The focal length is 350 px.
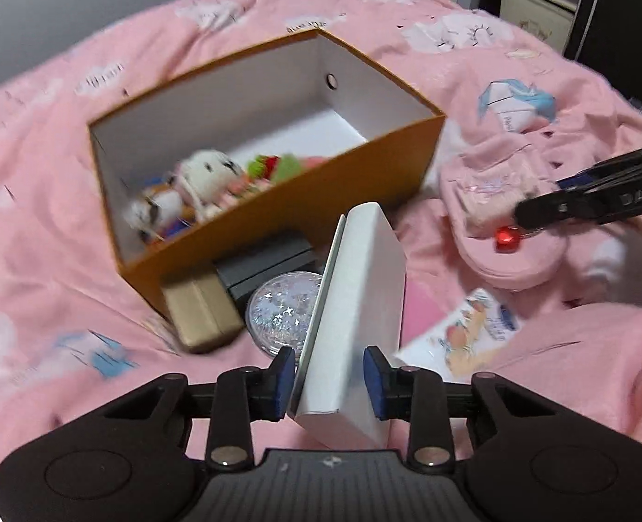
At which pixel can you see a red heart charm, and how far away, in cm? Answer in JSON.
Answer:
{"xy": [506, 236], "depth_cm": 21.2}

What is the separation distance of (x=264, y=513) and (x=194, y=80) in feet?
1.316

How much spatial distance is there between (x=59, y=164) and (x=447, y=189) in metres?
0.481

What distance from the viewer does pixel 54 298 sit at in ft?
0.805

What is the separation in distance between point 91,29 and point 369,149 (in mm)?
2026

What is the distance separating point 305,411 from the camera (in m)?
0.132

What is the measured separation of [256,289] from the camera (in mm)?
245

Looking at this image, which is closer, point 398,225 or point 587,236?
point 587,236

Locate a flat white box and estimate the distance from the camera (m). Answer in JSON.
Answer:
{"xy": [357, 315], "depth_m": 0.168}

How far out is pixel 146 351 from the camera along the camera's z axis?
257 mm

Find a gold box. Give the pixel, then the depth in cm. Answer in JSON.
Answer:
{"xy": [200, 315], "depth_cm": 22.8}

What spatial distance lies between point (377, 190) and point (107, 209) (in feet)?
0.791

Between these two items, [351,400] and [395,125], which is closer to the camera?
[351,400]

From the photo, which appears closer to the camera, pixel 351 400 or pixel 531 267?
pixel 351 400

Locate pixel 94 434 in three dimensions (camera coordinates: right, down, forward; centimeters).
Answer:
(-4.8, 3.6, 5.4)

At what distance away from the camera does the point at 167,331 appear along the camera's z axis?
28.6cm

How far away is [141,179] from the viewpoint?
393mm

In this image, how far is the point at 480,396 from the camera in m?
0.082

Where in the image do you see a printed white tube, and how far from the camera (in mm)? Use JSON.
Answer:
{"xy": [465, 338], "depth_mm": 190}

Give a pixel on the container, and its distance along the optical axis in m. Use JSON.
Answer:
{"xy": [283, 222], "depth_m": 0.274}

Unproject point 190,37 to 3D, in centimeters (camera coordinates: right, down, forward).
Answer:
(-28.4, -48.6, 59.8)

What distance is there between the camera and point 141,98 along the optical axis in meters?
0.312

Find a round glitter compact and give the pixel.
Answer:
[279,315]
